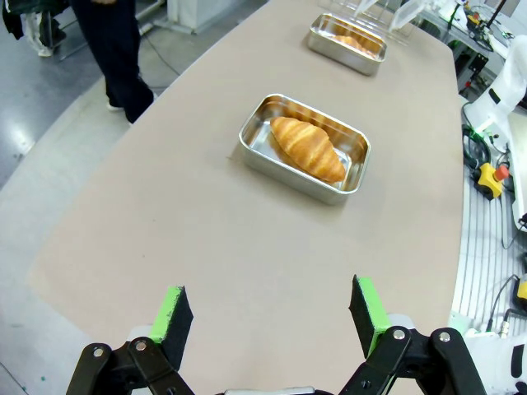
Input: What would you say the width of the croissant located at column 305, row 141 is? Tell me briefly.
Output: Approximately 2.7 in.
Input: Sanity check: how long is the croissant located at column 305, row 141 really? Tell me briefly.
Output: Estimated 5.6 in.
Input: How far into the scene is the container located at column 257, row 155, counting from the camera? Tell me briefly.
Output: 16.3 in from the camera.
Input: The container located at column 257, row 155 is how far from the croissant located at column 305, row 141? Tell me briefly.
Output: The distance is about 3.0 in.
